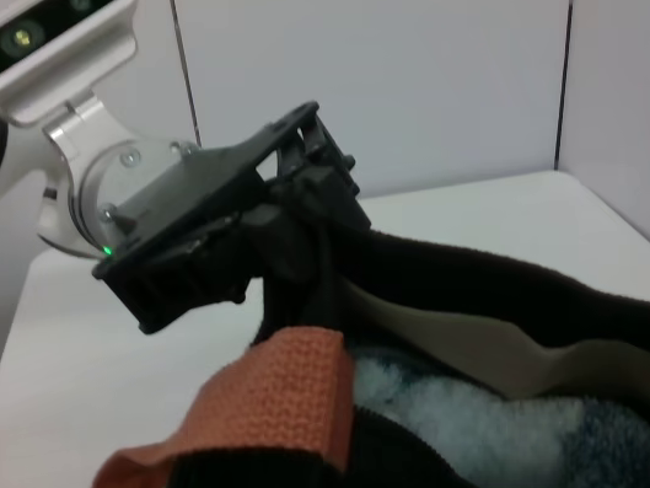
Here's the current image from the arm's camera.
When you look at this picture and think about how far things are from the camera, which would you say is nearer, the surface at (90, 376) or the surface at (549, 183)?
the surface at (90, 376)
